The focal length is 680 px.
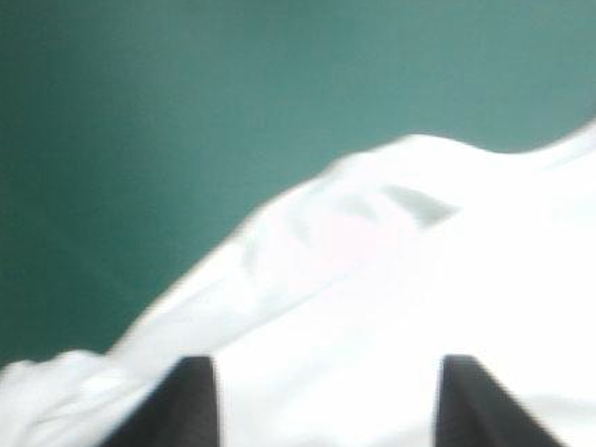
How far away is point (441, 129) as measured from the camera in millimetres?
284

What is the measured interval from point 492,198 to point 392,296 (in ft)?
0.188

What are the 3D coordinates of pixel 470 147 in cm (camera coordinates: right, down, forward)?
(7.1, -3.2, 27.8)

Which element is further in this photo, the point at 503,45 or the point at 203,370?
the point at 503,45

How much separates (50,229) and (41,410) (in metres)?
0.069

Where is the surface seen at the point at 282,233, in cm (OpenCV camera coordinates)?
(-0.6, 0.4, 27.1)

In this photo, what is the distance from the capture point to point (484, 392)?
9.9cm

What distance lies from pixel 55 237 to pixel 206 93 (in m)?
0.084

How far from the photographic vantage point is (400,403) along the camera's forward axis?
0.252 metres

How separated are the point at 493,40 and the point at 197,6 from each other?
130mm

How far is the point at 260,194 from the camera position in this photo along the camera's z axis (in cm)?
27.6

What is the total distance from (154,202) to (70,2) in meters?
0.097

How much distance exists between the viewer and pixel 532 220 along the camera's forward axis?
267 millimetres

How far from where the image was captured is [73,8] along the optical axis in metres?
0.296

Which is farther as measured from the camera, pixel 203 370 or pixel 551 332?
pixel 551 332

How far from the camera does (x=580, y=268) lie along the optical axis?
262 mm

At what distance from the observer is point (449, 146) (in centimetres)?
27.8

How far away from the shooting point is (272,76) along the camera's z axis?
0.951ft

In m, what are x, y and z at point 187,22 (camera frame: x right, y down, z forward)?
(-0.047, -0.087, 0.296)

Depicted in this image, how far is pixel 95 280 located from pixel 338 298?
0.094 m
